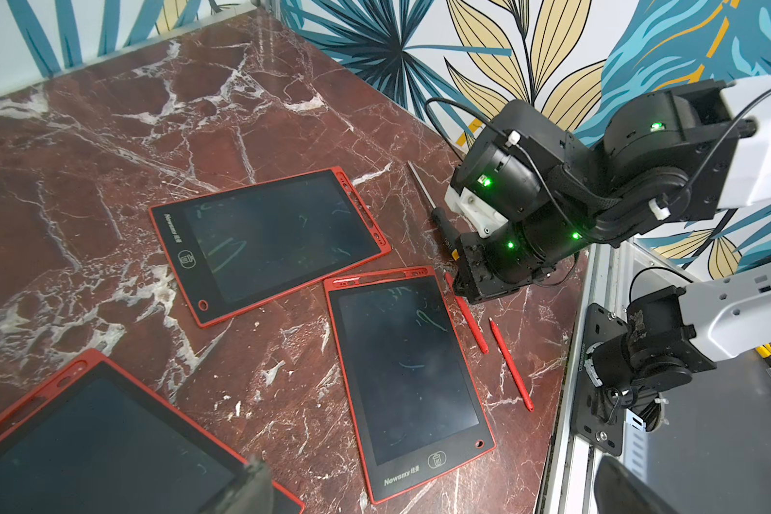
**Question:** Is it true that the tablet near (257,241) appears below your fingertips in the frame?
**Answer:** Nope

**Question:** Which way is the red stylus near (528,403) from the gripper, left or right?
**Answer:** Right

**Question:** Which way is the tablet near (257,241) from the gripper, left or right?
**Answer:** Left

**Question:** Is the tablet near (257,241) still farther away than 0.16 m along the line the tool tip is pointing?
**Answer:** Yep

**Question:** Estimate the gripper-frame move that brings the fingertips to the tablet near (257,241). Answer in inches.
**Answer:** Left 7.9 in, then down 1.5 in, then forward 11.4 in

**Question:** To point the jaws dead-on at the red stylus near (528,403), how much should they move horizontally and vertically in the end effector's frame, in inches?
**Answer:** Right 4.7 in, then down 8.5 in

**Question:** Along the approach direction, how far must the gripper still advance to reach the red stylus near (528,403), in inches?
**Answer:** About 9.3 in

